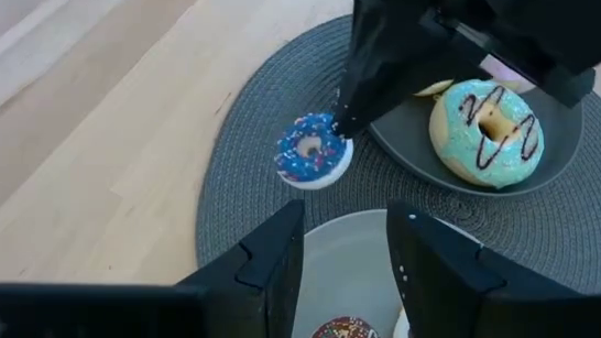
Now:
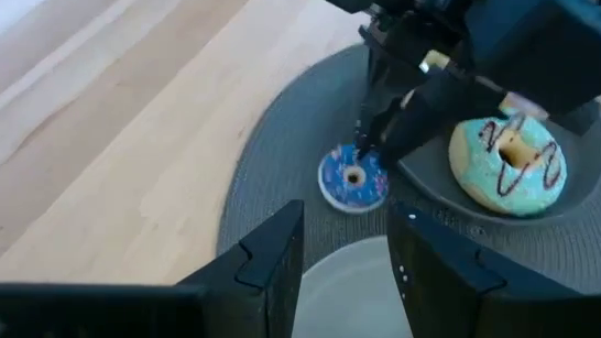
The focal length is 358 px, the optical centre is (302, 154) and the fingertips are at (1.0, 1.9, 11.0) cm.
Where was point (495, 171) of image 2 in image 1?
[475, 144]
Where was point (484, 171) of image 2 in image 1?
[464, 144]
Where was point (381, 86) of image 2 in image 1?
[369, 48]
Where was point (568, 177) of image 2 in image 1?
[545, 149]
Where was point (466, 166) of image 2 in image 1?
[446, 140]
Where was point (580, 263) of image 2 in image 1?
[555, 233]
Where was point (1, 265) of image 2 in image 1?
out of view
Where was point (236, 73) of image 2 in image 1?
[212, 48]
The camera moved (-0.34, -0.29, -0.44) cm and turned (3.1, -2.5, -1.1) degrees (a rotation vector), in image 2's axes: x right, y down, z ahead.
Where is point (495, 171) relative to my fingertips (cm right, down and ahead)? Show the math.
In image 1: (475, 144)
Lens distortion: small
Without the rotation = (475, 144) rotated by (-3.1, 2.5, 1.1) degrees = (495, 167)
Shift in y = 167 - 171 = -4 px, too small to triangulate
Estimated depth ≈ 24.3 cm
Right of the camera ≈ 13.3 cm
Down from the camera ≈ 1.1 cm
From the fingertips = (right, down, depth) - fingertips = (13.3, 1.1, 24.3) - (1.0, 1.9, 11.0) = (12.3, -0.8, 13.3) cm
Between the fingers? no
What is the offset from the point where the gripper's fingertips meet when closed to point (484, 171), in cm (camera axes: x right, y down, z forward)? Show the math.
In image 1: (464, 144)
Lens distortion: small
Without the rotation = (464, 144) rotated by (-3.1, 2.5, 1.1) degrees = (483, 167)
Shift in y = 167 - 171 = -4 px, too small to triangulate
Estimated depth ≈ 24.4 cm
Right of the camera ≈ 12.6 cm
Down from the camera ≈ 1.1 cm
From the fingertips = (right, down, depth) - fingertips = (12.6, 1.1, 24.4) - (1.0, 1.9, 11.0) = (11.6, -0.8, 13.4) cm
Between the fingers? no
